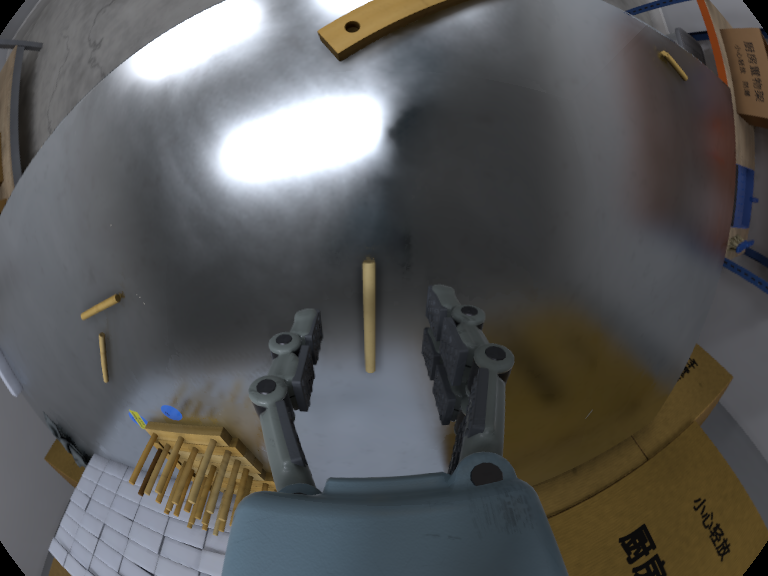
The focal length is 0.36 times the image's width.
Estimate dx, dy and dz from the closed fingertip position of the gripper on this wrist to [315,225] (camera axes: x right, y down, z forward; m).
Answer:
(-0.042, -0.065, 0.039)

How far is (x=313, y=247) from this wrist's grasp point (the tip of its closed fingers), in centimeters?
8.1

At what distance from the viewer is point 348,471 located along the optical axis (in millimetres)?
323

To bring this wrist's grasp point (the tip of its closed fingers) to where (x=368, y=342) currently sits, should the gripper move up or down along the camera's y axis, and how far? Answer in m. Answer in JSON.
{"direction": "down", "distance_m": 0.021}

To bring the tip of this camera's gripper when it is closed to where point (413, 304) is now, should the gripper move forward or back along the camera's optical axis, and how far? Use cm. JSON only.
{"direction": "forward", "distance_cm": 7.0}

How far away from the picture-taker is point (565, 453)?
383mm

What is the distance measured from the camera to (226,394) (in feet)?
0.813

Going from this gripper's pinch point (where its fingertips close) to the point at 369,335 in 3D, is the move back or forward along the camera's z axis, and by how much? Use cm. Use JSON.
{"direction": "forward", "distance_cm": 6.9}

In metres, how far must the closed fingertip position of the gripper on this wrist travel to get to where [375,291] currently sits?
0.066

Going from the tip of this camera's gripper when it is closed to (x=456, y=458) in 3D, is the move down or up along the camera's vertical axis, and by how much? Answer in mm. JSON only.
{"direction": "down", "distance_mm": 36}

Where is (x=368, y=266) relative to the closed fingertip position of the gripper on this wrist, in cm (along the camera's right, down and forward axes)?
(-0.5, -3.7, 4.5)

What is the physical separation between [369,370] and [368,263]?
96 millimetres

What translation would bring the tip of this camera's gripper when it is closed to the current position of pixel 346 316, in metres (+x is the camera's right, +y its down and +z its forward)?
(-0.024, 0.000, 0.071)

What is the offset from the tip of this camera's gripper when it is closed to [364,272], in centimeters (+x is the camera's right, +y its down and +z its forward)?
(-0.8, -3.3, 4.8)

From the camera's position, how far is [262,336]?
0.218m

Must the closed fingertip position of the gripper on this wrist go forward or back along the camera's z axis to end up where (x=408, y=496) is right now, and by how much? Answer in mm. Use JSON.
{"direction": "back", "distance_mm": 98}

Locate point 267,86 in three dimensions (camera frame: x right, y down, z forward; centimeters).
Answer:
(-7.7, -13.3, 13.8)

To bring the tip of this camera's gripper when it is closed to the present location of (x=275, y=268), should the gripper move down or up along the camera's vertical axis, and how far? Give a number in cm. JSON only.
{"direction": "up", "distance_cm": 3.7}
